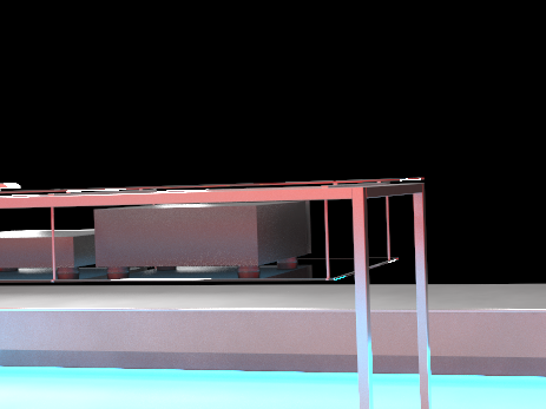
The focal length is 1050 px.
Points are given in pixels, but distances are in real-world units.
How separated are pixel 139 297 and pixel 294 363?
750 mm

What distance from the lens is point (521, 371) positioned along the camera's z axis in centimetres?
351

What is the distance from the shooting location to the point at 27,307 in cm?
407

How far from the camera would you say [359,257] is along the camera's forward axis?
223cm

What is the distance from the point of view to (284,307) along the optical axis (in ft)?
12.1

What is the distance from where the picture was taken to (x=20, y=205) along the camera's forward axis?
2.54 m

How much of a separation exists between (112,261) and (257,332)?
3.69 ft

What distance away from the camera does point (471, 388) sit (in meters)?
3.36

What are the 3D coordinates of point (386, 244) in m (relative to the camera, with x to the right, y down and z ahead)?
(0.47, 0.17, 4.30)

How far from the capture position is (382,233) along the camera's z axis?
14.1 feet

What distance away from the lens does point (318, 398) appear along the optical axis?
333 centimetres

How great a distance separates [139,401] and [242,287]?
1.10m

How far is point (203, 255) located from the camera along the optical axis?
8.32 ft

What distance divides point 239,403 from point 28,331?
105cm

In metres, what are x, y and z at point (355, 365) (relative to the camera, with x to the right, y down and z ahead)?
(0.30, 0.57, 3.74)

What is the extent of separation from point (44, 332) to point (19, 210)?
1.12 meters

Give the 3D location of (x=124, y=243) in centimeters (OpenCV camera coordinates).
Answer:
(-36, 9, 261)
